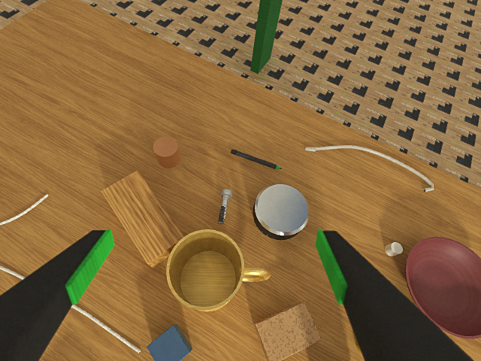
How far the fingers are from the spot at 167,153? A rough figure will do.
34cm
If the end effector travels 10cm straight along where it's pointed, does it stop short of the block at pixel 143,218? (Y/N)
Y
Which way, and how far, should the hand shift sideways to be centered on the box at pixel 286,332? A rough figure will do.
7cm right
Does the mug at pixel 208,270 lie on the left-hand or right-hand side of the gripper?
left
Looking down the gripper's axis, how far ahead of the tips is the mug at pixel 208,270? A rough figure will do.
21cm
